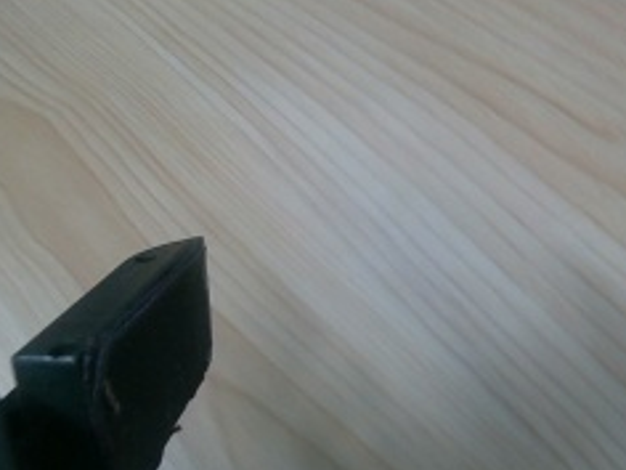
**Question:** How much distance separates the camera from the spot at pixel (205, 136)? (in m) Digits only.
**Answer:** 0.177

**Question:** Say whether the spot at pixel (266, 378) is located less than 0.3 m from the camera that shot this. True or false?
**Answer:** true

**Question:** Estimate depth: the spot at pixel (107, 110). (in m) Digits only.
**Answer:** 0.187

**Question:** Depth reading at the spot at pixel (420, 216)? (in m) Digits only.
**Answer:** 0.154

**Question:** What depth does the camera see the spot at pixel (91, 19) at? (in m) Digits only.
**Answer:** 0.213

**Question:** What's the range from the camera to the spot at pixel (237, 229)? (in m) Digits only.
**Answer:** 0.158

